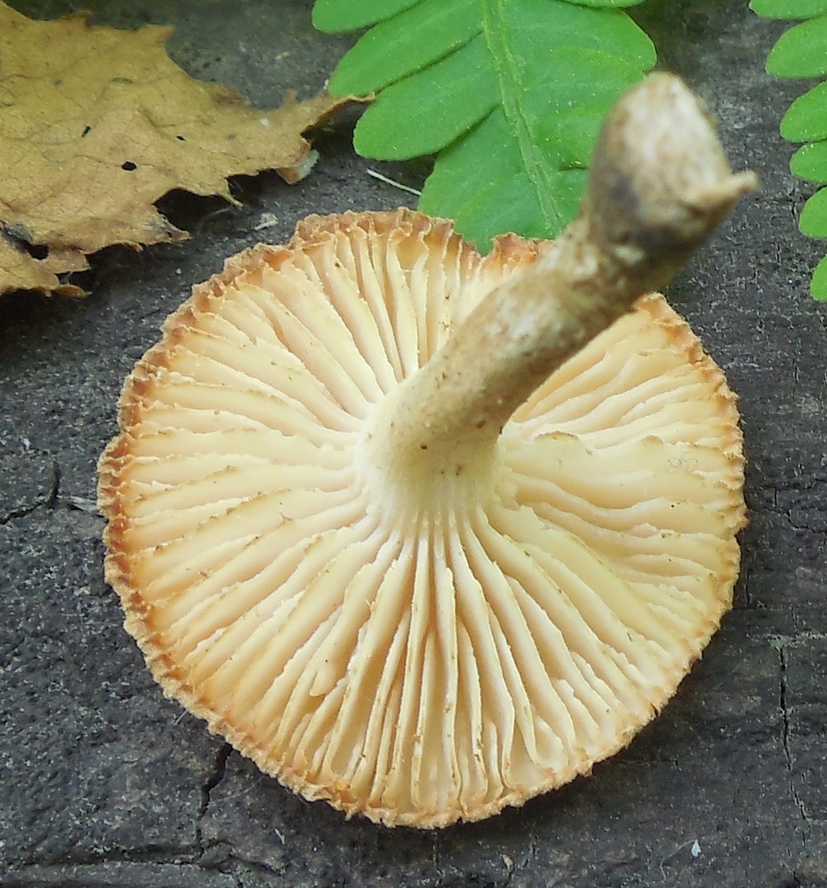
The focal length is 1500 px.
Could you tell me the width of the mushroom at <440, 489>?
about 4.8 centimetres
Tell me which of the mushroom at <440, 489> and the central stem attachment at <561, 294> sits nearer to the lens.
the central stem attachment
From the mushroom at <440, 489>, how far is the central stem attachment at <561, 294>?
about 2.5 centimetres
